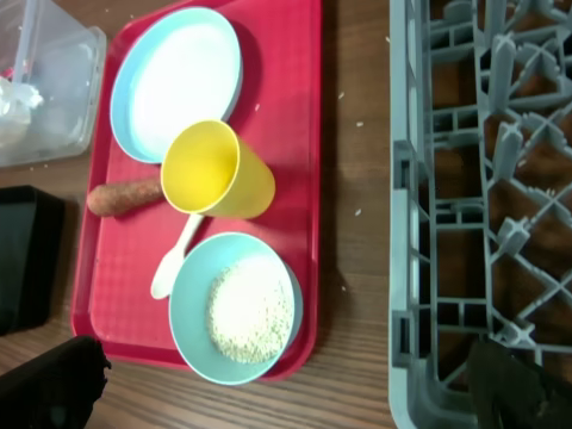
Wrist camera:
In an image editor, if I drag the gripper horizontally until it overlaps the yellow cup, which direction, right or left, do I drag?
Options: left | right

left

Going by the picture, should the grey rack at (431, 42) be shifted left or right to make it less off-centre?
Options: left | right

left

